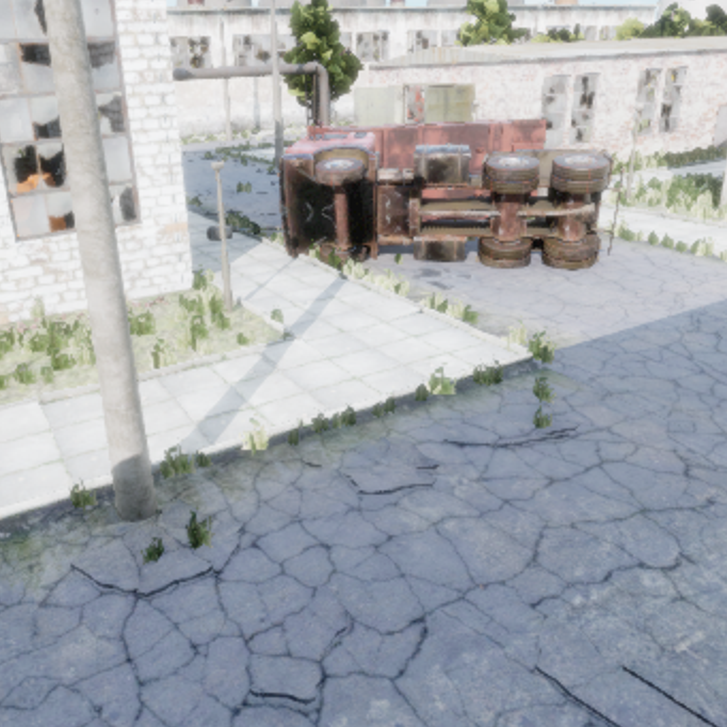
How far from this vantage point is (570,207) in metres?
17.5

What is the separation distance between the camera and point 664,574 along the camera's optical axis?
763 centimetres

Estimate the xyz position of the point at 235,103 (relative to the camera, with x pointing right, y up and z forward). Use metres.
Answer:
(-11.14, 22.53, 56.60)

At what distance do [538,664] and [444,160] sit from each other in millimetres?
13368

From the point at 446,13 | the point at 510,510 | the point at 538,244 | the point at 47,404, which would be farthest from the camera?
the point at 446,13

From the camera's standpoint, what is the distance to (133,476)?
7958mm

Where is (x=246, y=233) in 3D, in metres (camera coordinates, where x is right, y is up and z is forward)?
(-3.96, 4.38, 22.10)

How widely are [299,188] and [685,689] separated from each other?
14.8m

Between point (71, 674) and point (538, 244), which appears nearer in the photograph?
point (71, 674)

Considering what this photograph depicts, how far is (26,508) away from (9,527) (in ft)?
1.07

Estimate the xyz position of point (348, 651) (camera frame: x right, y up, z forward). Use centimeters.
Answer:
(-18, -265, 654)

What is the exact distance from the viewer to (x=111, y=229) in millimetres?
6908

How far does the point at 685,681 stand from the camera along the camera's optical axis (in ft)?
20.9

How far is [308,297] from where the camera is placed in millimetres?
15991

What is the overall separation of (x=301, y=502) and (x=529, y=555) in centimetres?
273

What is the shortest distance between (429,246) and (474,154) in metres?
5.73

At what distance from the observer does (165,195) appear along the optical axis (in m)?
15.7

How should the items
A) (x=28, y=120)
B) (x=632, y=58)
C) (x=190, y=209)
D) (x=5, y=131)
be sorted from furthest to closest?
(x=5, y=131), (x=632, y=58), (x=28, y=120), (x=190, y=209)

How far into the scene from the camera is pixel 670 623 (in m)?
7.01

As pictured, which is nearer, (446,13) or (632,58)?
(632,58)

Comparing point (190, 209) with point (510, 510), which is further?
point (190, 209)

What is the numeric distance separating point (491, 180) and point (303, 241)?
5355mm

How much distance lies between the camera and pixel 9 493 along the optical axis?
8699mm
